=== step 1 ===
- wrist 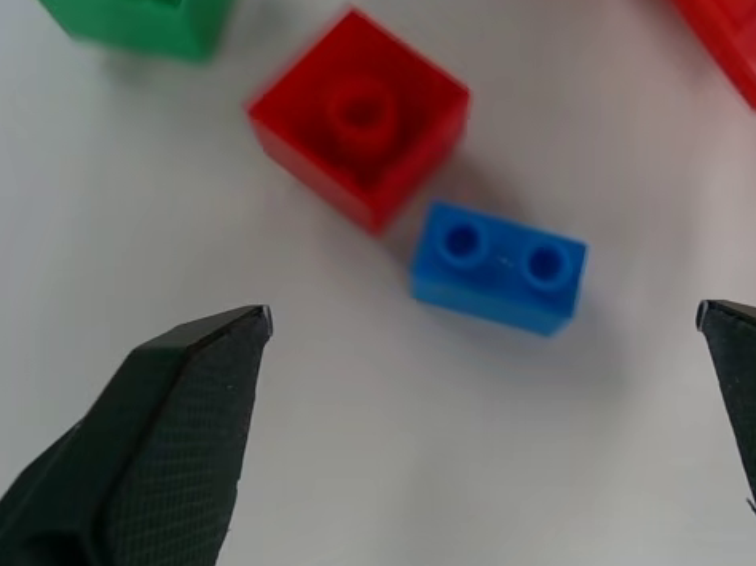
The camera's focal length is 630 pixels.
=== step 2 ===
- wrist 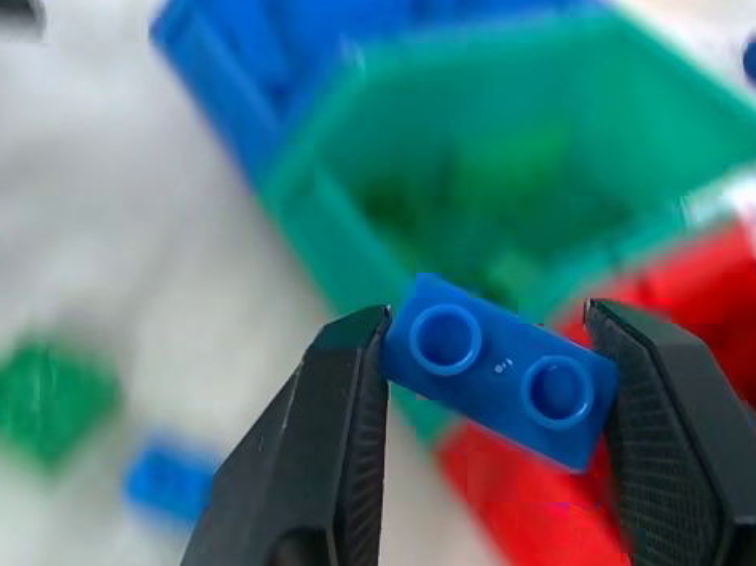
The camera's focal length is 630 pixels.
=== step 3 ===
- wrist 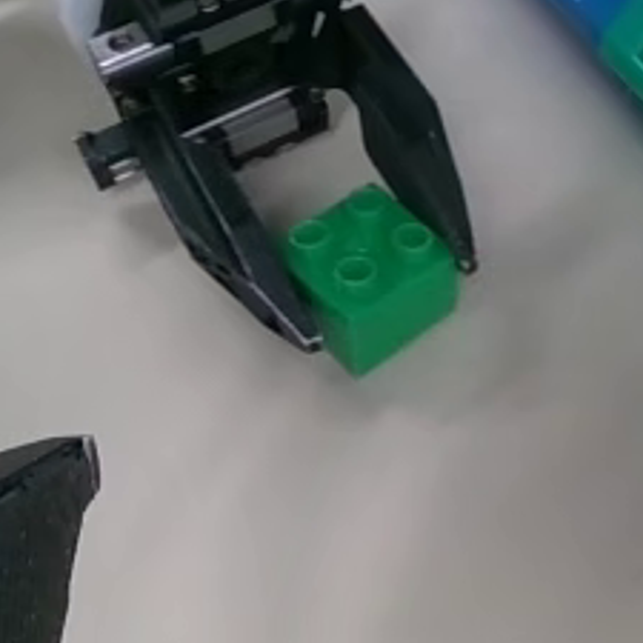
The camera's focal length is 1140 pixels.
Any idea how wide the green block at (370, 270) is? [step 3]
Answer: ~3.1 cm.
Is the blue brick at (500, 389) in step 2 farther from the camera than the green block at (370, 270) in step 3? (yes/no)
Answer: No.
